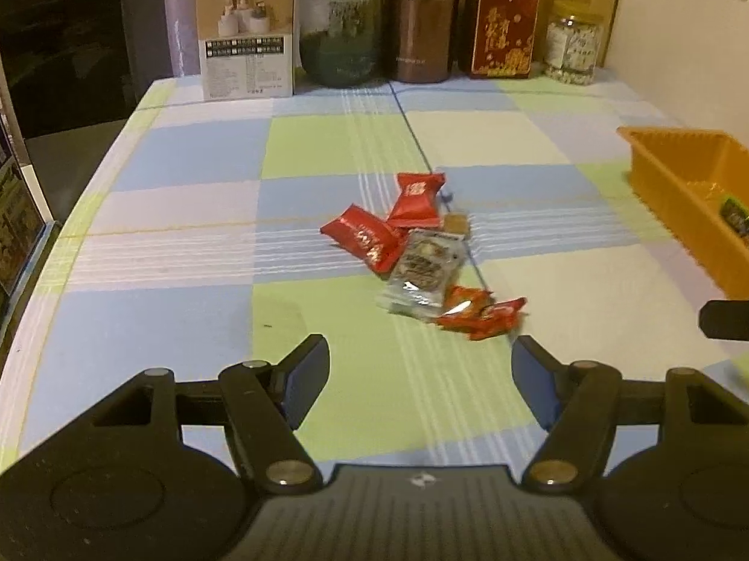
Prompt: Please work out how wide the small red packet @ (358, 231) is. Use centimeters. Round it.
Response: I'd estimate 3 cm.

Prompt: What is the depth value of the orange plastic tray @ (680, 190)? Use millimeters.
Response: It's roughly 360 mm from the lens.

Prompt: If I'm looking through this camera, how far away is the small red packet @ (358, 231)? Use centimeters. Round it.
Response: Its depth is about 35 cm.

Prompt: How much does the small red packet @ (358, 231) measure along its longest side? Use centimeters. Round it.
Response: It measures roughly 6 cm.

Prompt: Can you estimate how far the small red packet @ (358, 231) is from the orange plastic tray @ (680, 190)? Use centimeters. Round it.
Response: About 29 cm, straight-line.

